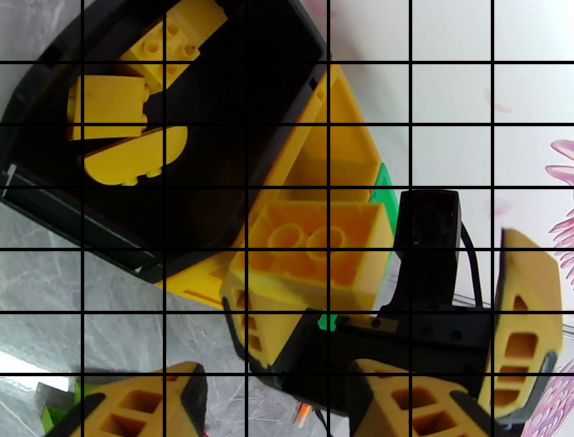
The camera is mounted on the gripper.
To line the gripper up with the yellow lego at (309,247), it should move 0.8 cm right and 3.3 cm up.
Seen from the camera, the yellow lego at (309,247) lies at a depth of 9.8 cm.
